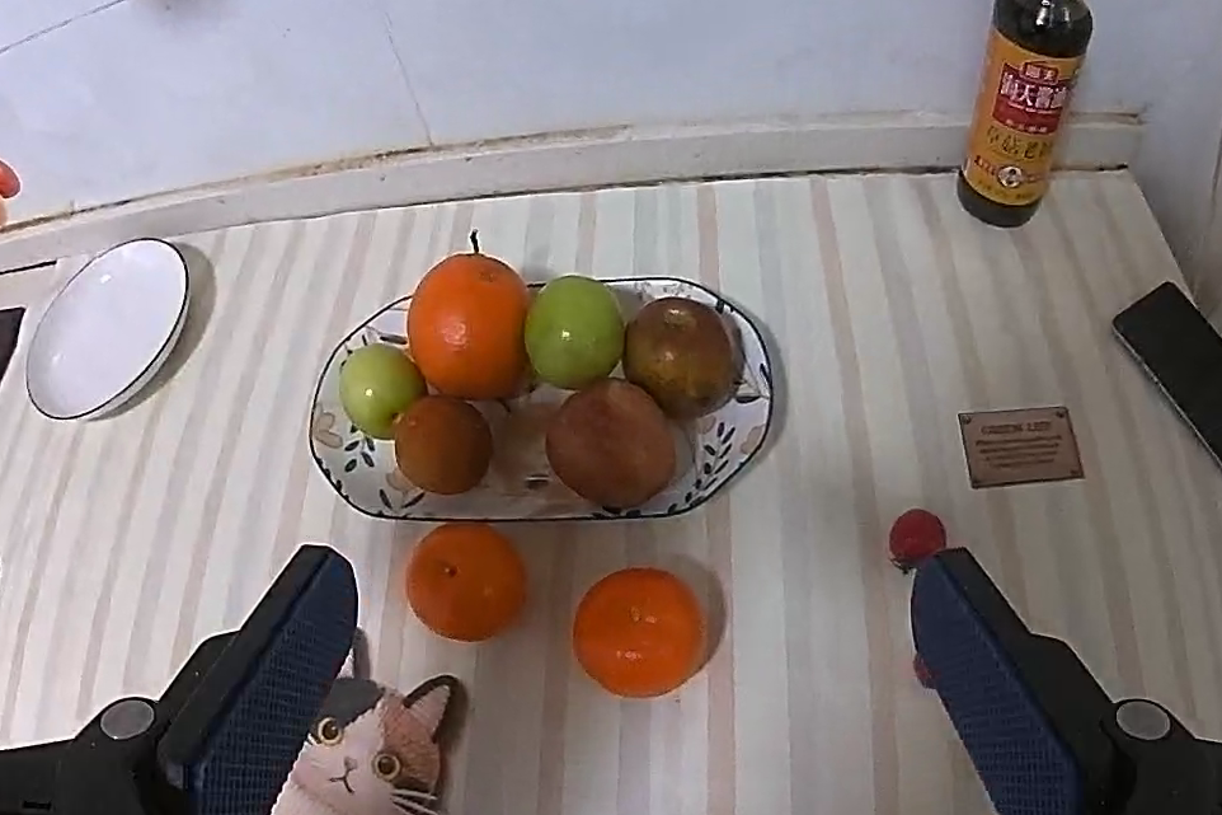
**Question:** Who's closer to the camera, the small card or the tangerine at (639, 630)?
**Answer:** tangerine

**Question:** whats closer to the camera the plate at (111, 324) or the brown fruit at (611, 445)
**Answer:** brown fruit

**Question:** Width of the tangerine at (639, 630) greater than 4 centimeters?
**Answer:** Yes.

